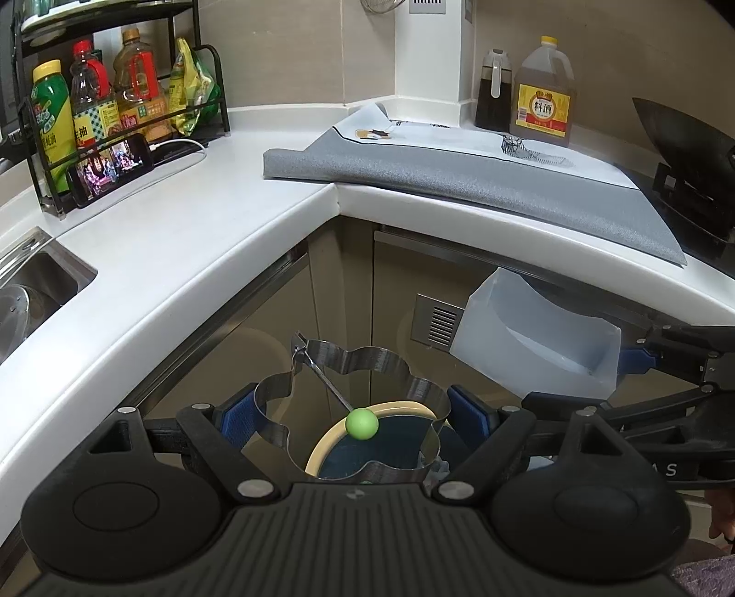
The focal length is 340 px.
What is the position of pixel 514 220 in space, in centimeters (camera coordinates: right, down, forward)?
(15.0, -8.4, 29.7)

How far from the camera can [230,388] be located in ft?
1.06

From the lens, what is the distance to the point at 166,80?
575mm

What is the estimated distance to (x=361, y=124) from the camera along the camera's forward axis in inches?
21.10

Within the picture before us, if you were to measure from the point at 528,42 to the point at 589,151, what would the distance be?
303 mm

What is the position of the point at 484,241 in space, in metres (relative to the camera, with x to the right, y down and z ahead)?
(0.126, -0.066, 0.320)

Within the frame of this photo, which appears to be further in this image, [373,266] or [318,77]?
[318,77]

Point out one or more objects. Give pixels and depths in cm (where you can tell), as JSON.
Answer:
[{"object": "worktop", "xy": [193, 238], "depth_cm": 28.7}, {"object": "white plastic box", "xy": [533, 340]}, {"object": "trash bin", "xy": [369, 445]}, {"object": "metal egg ring", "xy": [354, 404]}]

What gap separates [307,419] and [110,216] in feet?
1.38

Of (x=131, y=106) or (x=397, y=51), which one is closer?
(x=131, y=106)

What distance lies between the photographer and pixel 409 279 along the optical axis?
1.400 feet

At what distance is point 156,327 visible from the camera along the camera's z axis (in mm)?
212

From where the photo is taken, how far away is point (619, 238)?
268mm

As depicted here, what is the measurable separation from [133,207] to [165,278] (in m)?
0.23

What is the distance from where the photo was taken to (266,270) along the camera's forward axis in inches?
12.73

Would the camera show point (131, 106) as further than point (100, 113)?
Yes

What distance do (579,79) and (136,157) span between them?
96.3 cm

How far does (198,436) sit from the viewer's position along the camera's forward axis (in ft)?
0.26
